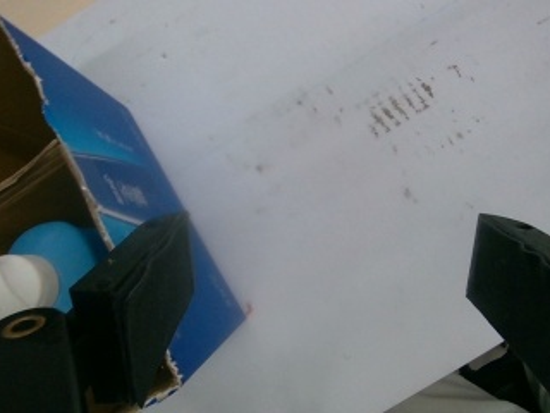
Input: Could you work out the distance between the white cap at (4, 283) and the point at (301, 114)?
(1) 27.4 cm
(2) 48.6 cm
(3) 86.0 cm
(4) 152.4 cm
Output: (1) 27.4 cm
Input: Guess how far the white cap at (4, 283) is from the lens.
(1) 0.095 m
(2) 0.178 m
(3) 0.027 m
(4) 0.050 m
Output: (2) 0.178 m
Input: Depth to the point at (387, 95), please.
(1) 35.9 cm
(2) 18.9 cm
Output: (1) 35.9 cm
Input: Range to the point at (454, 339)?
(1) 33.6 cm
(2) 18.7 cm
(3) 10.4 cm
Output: (1) 33.6 cm
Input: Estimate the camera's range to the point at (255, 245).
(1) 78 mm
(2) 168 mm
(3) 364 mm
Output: (3) 364 mm
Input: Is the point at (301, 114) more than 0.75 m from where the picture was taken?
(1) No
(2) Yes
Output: (1) No
